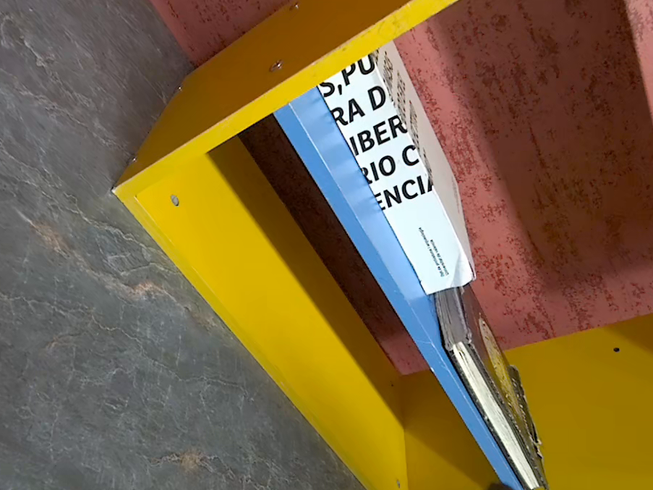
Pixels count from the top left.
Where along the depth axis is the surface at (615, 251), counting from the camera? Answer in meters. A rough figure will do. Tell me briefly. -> From the viewpoint of this photo, the surface at (615, 251) is 0.69 meters away.
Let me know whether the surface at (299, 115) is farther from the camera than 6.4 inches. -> yes
